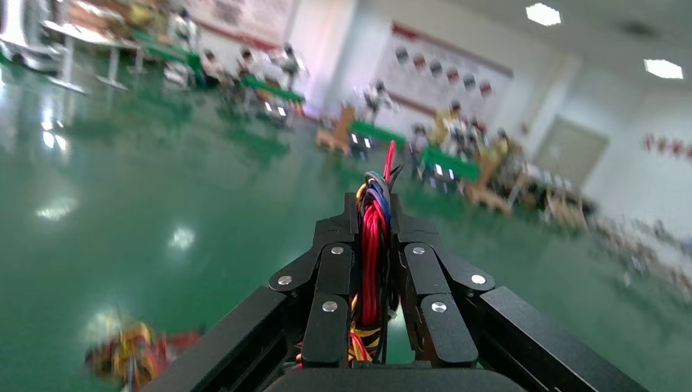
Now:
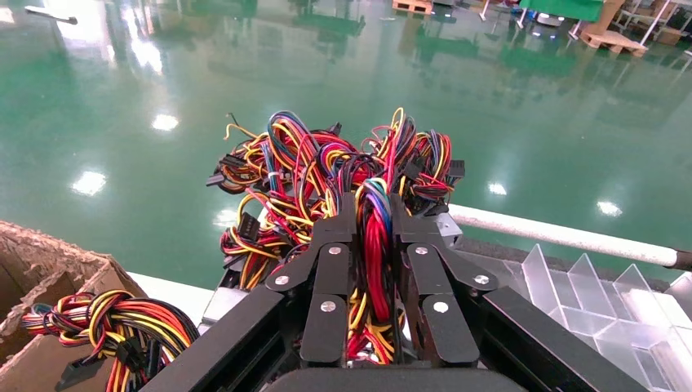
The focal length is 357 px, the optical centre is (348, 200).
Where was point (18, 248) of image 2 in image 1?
out of view
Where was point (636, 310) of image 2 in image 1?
out of view
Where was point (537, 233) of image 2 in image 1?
out of view
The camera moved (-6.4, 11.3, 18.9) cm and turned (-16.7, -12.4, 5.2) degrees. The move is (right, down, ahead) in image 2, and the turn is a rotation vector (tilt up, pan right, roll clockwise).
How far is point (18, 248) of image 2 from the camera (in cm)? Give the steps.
Same point in image 1: out of view, so can't triangulate
Estimated depth ≈ 39.1 cm
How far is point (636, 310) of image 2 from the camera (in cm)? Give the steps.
Same point in image 1: out of view, so can't triangulate
Estimated depth ≈ 48.3 cm
